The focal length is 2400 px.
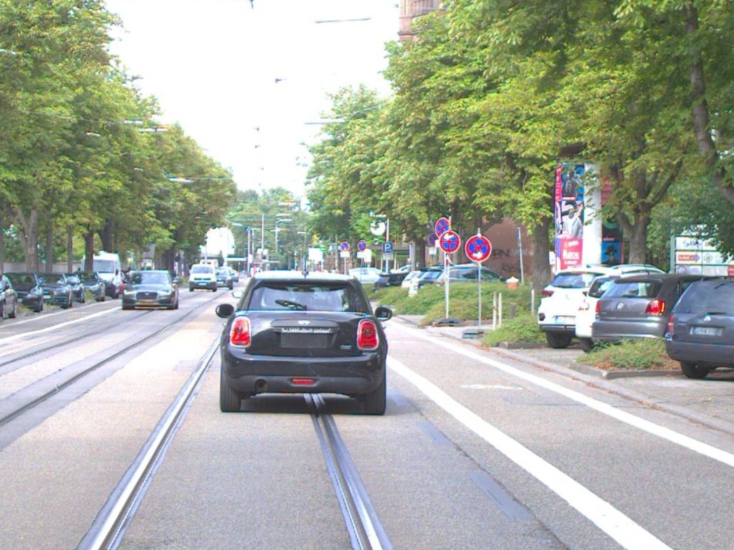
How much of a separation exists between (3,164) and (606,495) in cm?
5972

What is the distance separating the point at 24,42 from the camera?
59.4m

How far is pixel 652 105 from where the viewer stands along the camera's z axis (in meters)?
42.1

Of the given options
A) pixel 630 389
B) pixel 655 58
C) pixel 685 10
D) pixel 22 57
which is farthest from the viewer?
pixel 22 57

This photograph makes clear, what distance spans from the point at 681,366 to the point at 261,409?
11948mm

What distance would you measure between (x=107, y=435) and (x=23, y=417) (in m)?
2.14

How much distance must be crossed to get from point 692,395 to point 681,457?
8902mm

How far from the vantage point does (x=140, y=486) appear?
15731 millimetres

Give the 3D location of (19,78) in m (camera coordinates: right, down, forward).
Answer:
(-8.61, -4.85, 59.57)

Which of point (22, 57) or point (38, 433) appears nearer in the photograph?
point (38, 433)

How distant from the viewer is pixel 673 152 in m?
48.1

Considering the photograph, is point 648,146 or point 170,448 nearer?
point 170,448

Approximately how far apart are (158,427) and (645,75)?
28.2 meters

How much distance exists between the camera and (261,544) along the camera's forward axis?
41.9 feet

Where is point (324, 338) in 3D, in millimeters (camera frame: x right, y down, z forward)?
(-413, 604, 23136)

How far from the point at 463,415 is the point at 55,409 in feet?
13.4

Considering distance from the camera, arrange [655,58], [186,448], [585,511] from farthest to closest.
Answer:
[655,58] → [186,448] → [585,511]

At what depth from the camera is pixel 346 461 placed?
17.9 m

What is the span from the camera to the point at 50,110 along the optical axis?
66462 millimetres

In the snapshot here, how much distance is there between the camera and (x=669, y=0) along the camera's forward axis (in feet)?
113

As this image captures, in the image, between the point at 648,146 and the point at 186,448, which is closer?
the point at 186,448

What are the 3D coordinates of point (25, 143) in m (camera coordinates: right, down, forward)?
(-10.31, -3.94, 72.42)

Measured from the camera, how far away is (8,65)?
197ft
